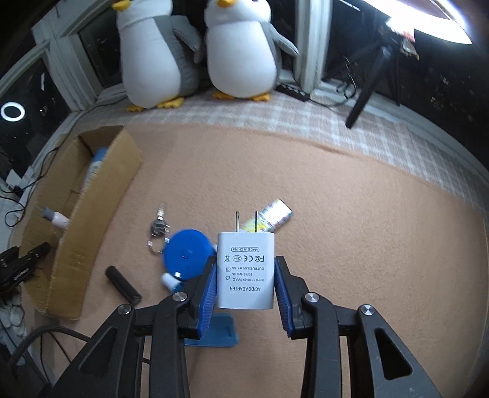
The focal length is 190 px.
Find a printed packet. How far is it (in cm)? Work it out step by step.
Position in the image: (272, 217)
Edges: (259, 211), (274, 231)
Size in the image = sqrt((274 - 259)^2 + (231 - 211)^2) = 25 px
True size ≈ 2.4 cm
Distance from the camera = focal length * true size / size in the image = 190 * 2.4 / 25 = 18.2 cm
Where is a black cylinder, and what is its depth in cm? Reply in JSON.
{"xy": [122, 285], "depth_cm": 15.5}
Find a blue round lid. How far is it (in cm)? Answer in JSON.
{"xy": [186, 253], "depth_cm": 16.7}
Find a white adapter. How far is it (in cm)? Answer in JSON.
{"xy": [244, 269], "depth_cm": 10.4}
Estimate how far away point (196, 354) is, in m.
0.136
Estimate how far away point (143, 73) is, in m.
0.234
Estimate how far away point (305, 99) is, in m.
0.281
